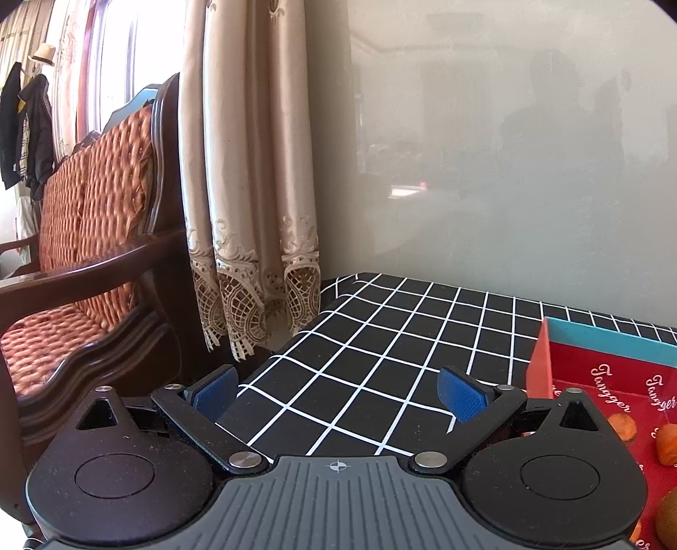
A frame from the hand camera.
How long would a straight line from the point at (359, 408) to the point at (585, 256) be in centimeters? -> 37.7 cm
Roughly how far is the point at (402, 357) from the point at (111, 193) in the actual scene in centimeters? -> 68.5 cm
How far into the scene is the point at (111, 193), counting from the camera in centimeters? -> 54.7 cm
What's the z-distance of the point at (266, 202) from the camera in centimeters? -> 45.9 cm
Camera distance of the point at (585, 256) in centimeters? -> 34.2 cm
